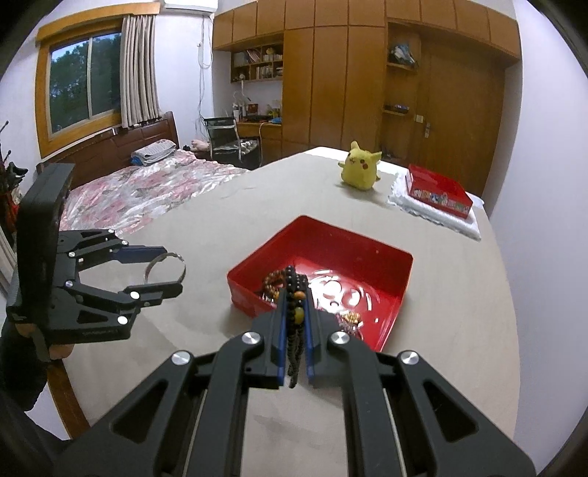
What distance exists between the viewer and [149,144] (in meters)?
2.025

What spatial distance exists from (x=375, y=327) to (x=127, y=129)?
2.753 meters

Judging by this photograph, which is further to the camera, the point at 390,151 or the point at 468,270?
the point at 390,151

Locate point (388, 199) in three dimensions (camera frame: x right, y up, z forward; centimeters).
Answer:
(31.6, 13.8, 70.6)

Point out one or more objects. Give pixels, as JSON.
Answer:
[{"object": "dark bead necklace", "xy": [294, 316]}]

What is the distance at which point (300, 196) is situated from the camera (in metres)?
0.691

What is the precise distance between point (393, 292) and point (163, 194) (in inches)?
64.88

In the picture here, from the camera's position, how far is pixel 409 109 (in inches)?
67.20

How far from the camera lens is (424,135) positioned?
6.687 feet

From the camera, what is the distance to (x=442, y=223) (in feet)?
1.974

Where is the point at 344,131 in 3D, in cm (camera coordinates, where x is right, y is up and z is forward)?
(49.1, 107.7, 199.4)

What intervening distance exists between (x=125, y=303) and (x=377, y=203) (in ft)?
2.274

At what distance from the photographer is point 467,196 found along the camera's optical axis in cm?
63.1

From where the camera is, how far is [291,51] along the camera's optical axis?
1761 mm

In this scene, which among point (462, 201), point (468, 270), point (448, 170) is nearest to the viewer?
point (468, 270)

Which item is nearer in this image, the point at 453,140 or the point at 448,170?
the point at 453,140

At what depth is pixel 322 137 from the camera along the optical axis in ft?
7.072

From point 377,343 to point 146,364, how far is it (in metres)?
0.352
